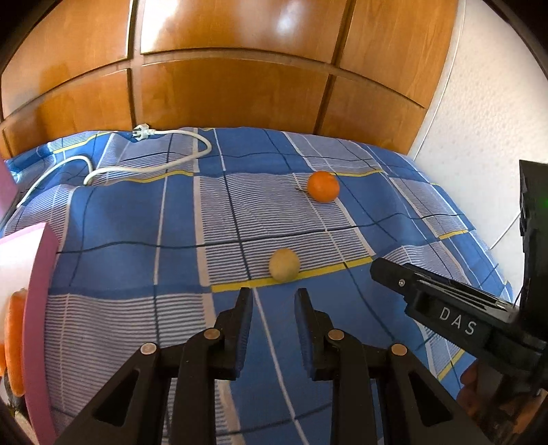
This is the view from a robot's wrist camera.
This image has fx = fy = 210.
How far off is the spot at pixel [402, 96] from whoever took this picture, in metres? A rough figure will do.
0.39
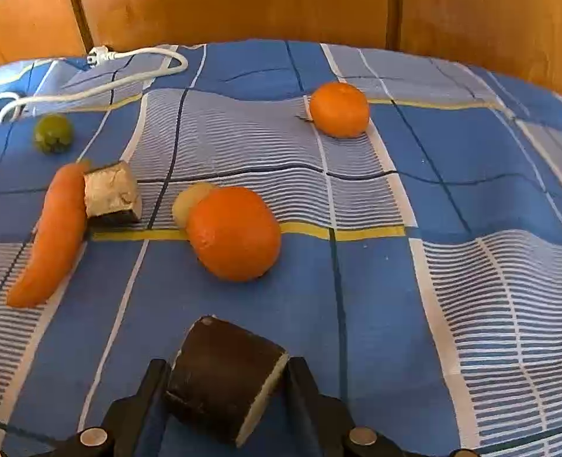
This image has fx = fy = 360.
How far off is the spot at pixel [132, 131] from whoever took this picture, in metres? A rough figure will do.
0.25
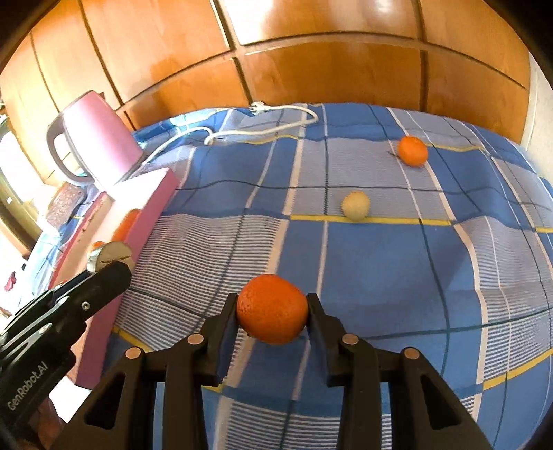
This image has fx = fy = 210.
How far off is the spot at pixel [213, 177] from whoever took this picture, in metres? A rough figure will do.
0.27
